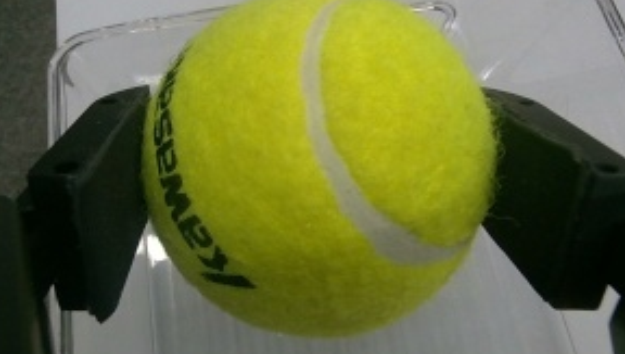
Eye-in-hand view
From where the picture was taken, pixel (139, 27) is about 12.8 centimetres away.
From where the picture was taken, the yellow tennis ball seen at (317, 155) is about 5.7 centimetres away.
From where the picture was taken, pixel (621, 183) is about 7.8 centimetres away.
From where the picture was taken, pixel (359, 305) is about 6.8 centimetres away.
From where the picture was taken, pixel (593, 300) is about 8.7 centimetres away.
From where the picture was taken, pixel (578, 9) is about 14.3 centimetres away.
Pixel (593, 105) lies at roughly 20.7 centimetres from the camera.
